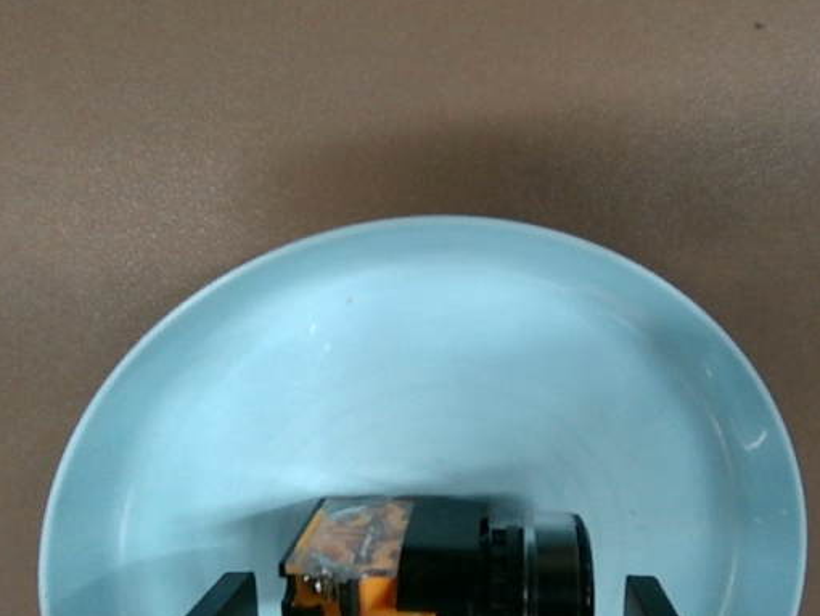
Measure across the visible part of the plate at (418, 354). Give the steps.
Real size ≈ 17.4 cm
Opposite edges: (53, 484), (799, 484)
Size in pixels = 799 - 53 = 746 px
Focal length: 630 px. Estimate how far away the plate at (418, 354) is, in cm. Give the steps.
Distance from the camera = focal length * real size / size in pixels = 630 * 17.4 / 746 = 14.7 cm
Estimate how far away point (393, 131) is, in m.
0.144
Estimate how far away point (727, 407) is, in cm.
15.4
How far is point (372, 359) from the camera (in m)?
0.149
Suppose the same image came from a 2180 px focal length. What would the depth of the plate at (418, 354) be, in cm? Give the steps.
Distance from the camera = focal length * real size / size in pixels = 2180 * 17.4 / 746 = 50.8 cm
